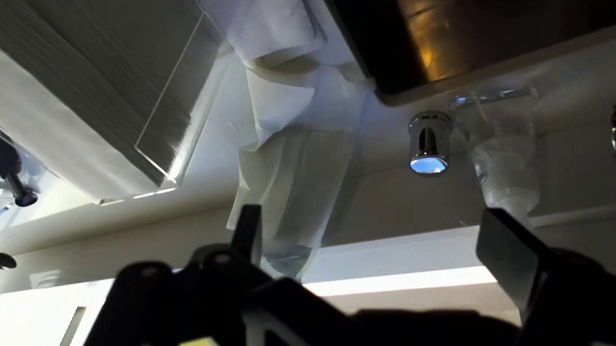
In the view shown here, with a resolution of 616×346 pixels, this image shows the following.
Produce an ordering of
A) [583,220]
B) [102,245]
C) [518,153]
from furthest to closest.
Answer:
[102,245] > [583,220] > [518,153]

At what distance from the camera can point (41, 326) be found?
916 mm

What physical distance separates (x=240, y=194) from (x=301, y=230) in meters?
0.09

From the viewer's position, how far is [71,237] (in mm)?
846

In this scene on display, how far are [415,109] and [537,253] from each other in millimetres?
339

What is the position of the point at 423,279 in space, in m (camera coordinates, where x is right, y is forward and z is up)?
(0.134, 0.475, -0.124)

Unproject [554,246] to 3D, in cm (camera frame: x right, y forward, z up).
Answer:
(24.0, 40.5, -7.2)

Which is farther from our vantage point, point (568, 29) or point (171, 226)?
point (171, 226)

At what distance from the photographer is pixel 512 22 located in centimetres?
47.0

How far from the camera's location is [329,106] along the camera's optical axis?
0.45 metres

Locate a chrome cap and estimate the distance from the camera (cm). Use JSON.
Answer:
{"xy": [429, 142], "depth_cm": 43.3}

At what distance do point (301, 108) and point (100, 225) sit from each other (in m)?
0.55

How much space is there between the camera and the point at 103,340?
82mm

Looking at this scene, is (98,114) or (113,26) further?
(113,26)

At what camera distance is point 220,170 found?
584 millimetres

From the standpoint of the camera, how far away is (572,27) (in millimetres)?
430

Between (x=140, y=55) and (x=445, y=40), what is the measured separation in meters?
0.36

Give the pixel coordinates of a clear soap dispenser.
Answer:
(506, 160)

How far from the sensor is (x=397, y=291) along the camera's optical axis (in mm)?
492
